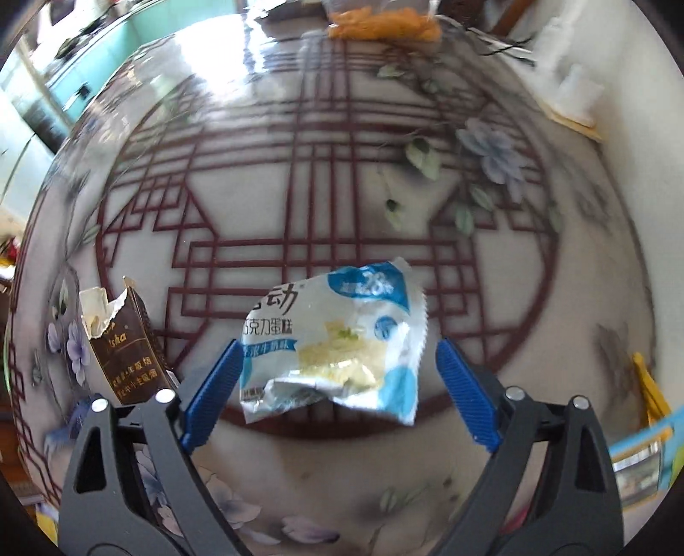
camera-to-pixel (187, 323) distance: 14 cm.
camera proximity pixel (228, 97) vs pixel (395, 442): Pixel (395, 442).
pixel (326, 223) depth (from camera): 16 cm.
pixel (390, 264) z distance from camera: 13 cm.
estimated depth of pixel (128, 361): 10 cm.
